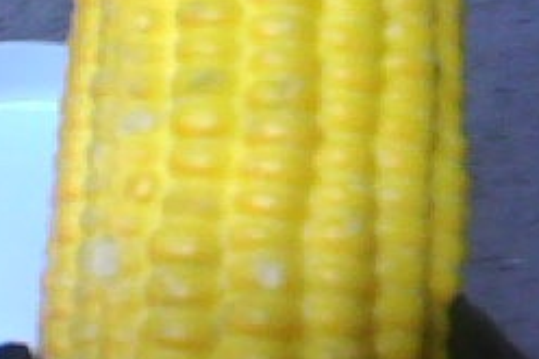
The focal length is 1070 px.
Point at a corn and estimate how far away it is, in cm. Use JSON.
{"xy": [261, 220], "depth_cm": 9.8}
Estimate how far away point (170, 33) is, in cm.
10.5
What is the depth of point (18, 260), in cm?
31.8
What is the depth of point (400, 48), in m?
0.107
